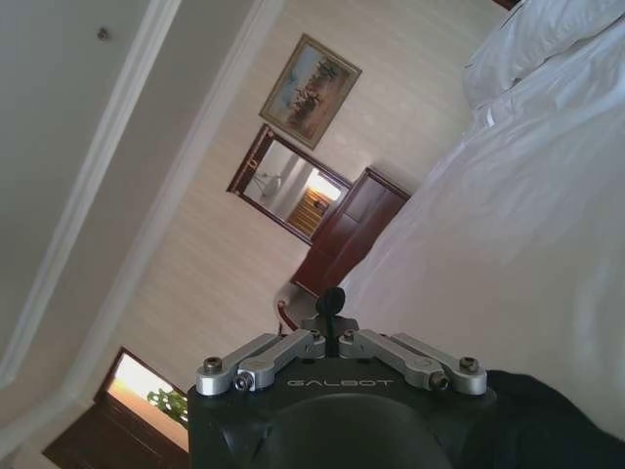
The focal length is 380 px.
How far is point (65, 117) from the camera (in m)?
2.382
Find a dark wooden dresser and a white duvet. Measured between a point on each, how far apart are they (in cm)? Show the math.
Dark wooden dresser: pixel (342, 243), depth ≈ 309.4 cm
White duvet: pixel (498, 268), depth ≈ 40.8 cm
Difference across the image ≈ 7.6 cm
Depth difference = 309.4 − 40.8 = 268.6 cm
Total distance = √(difference across the image² + depth difference²) = √(7.6² + 268.6²) = 268.7 cm
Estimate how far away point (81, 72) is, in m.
2.285
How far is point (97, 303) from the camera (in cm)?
395.5
